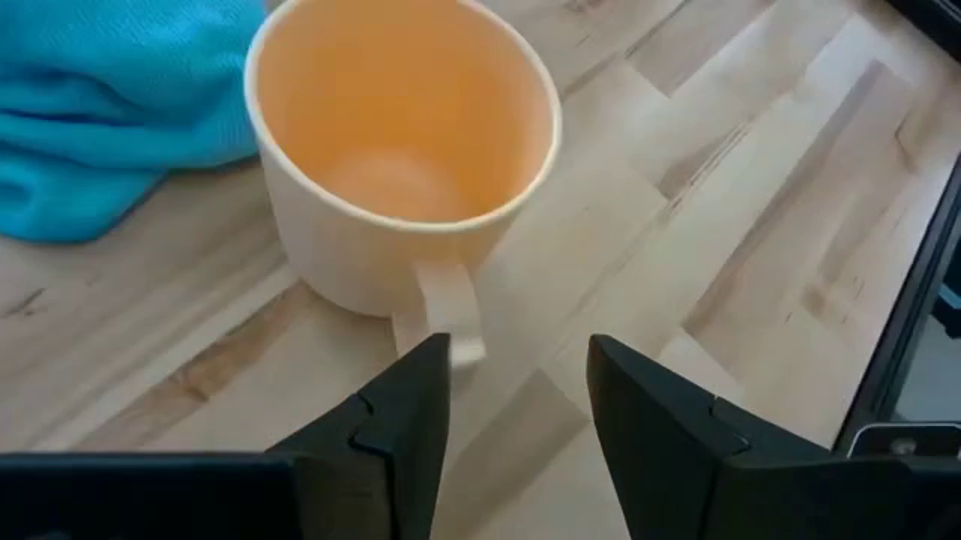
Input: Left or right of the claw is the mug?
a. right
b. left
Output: b. left
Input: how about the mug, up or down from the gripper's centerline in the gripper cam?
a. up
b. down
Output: a. up
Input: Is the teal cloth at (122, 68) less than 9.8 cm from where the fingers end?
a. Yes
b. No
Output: b. No
